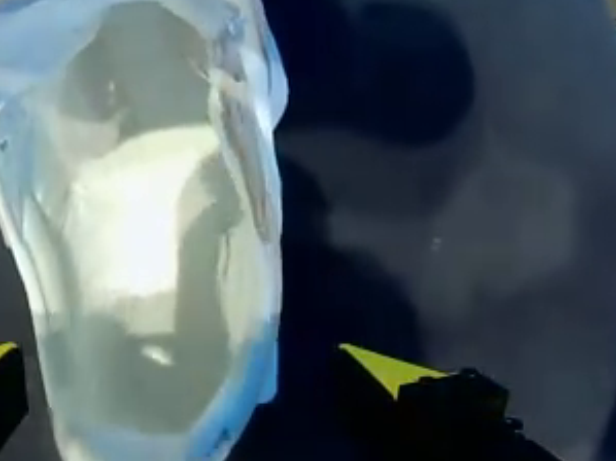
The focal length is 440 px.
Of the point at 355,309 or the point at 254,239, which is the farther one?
the point at 355,309

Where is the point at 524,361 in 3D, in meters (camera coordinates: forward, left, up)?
(0.240, -0.139, -0.081)

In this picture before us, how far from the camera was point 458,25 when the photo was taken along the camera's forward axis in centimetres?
24.9

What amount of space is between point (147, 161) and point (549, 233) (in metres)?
0.241

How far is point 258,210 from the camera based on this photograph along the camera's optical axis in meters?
0.122

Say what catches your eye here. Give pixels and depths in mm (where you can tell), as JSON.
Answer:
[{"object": "white shoe", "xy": [124, 198]}, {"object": "table", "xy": [472, 138], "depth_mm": 243}]

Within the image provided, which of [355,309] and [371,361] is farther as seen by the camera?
[355,309]

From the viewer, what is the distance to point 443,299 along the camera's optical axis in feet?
0.767

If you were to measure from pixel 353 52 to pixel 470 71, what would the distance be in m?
0.078

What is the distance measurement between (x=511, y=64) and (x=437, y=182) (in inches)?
4.07

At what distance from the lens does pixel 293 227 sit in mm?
224

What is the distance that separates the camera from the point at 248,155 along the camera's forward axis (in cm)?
12.0

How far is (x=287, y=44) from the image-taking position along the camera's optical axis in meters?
0.232

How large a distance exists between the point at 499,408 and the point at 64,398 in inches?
4.75

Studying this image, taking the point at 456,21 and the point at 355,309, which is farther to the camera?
the point at 456,21

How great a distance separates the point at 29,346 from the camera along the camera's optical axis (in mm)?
198

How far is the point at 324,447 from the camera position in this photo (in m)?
0.220

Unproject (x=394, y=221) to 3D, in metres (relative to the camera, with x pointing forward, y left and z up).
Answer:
(0.232, -0.047, 0.004)
